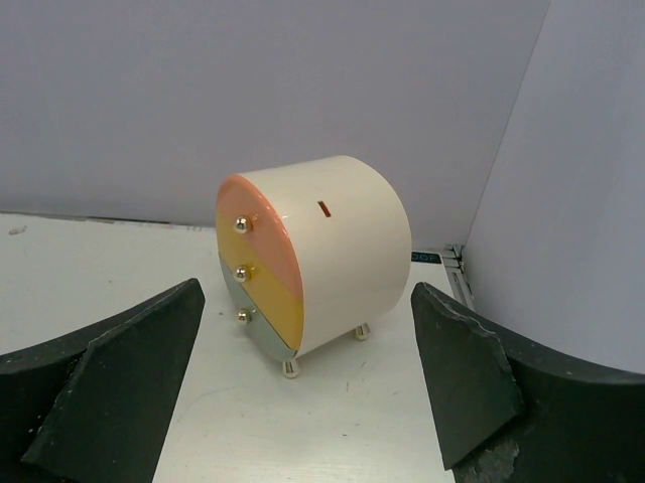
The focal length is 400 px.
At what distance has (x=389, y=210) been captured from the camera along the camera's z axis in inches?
18.73

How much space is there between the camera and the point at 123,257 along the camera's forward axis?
0.715 meters

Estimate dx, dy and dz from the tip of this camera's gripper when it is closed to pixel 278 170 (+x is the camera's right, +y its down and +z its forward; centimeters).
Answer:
(-4.8, -11.1, 33.6)

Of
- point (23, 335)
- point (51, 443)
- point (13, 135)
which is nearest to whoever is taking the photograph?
point (51, 443)

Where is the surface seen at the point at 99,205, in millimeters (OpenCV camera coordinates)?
(-470, -88, 824)

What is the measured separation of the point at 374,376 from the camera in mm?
546

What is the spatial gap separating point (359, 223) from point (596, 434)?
0.395 meters

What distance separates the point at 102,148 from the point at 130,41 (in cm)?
21.4

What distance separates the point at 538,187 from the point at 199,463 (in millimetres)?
566

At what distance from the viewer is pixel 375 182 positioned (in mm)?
488

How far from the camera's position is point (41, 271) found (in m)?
0.670

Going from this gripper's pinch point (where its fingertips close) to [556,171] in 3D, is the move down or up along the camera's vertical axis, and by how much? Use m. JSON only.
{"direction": "up", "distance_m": 0.117}

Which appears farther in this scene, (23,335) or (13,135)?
(13,135)

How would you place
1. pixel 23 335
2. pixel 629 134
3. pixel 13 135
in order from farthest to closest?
pixel 13 135 > pixel 23 335 > pixel 629 134

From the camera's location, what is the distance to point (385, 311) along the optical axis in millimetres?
534

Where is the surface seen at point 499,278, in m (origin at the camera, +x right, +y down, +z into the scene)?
(0.292, 0.051, 0.649)

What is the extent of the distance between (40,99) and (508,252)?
0.849 m

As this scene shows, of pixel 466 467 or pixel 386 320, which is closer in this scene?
pixel 466 467

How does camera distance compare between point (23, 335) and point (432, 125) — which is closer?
point (23, 335)

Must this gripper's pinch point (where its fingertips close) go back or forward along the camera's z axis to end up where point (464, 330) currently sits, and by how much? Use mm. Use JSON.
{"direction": "back", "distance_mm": 50}

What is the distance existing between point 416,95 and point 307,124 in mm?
192

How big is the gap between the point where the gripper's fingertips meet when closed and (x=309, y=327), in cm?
29.1

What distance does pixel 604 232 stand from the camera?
16.56 inches

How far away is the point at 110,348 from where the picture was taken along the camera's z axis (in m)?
0.087

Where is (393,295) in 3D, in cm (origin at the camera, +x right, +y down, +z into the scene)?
(9.1, 6.2, 51.1)

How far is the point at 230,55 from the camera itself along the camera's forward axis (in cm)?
64.1

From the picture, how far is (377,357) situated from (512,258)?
26.3 centimetres
